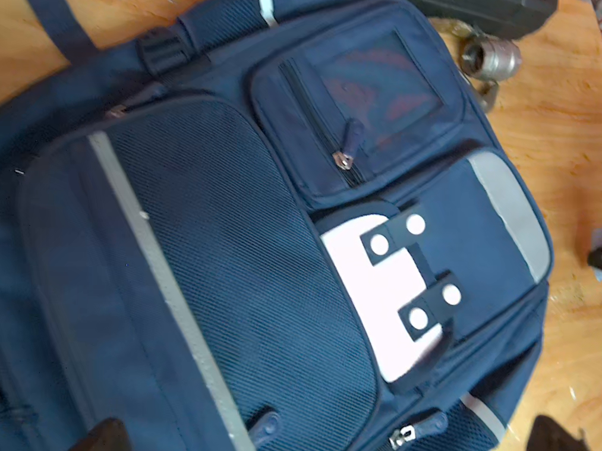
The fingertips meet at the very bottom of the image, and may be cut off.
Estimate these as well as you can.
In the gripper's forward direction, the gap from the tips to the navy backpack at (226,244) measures sixteen centimetres.
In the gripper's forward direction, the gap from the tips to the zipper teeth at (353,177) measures twenty-three centimetres.
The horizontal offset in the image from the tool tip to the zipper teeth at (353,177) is three centimetres right.
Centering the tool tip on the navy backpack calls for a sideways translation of six centimetres left.
